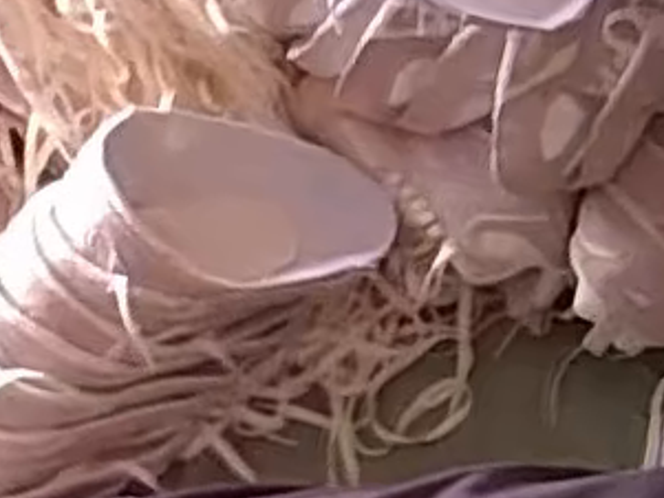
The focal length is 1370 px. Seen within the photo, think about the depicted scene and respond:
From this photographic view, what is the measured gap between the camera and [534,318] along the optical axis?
1060mm

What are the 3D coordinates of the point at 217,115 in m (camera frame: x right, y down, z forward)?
(-0.083, -0.098, 1.047)

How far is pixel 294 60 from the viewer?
3.374ft

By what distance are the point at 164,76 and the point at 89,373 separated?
0.793 feet

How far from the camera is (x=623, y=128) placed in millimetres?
967

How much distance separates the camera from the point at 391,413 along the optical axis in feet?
3.400

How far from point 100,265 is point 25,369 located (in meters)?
0.084

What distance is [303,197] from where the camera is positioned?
40.42 inches

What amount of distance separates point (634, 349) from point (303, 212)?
0.266 m

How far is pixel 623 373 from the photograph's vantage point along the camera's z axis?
40.69 inches

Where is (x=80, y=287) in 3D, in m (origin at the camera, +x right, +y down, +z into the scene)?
(-0.163, 0.026, 0.931)

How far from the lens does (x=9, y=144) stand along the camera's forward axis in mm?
1133

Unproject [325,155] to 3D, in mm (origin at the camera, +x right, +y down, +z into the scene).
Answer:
(-4, -69, 1034)

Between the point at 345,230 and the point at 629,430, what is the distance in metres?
0.266

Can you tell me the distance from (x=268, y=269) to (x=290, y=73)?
0.151 metres

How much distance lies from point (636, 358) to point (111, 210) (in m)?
0.400

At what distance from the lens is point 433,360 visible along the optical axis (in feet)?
3.464

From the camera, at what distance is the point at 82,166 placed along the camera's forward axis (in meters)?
0.955
